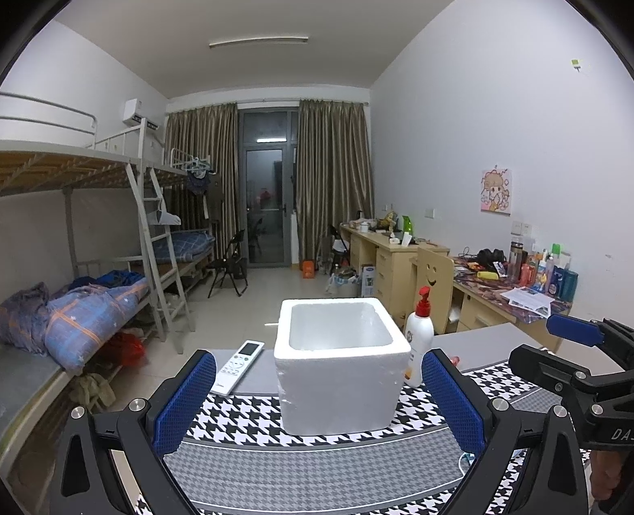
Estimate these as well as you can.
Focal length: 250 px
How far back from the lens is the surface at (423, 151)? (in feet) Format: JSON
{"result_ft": 7.3}
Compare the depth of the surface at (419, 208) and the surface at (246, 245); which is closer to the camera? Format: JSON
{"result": "surface at (419, 208)"}
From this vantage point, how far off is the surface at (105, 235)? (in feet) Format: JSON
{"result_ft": 6.6}
